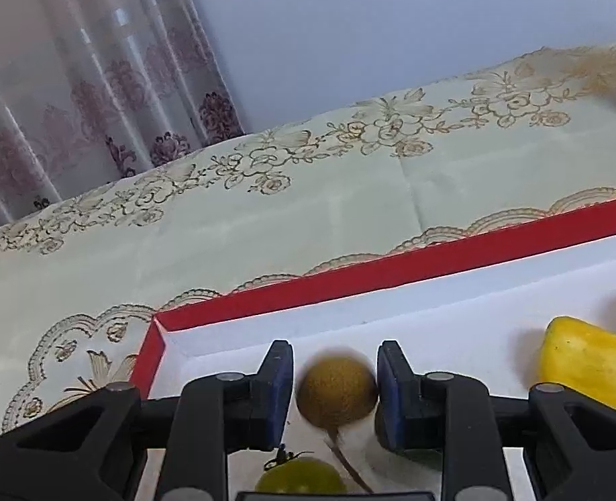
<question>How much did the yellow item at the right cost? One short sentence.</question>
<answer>The photo doesn't show what it cost.</answer>
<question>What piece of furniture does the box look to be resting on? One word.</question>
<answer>Table</answer>
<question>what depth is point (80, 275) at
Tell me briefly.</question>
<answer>Roughly 39.7 centimetres.</answer>
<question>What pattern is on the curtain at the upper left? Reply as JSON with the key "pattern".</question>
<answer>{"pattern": "floral"}</answer>
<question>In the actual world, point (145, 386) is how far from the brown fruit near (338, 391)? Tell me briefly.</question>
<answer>Around 14.4 centimetres.</answer>
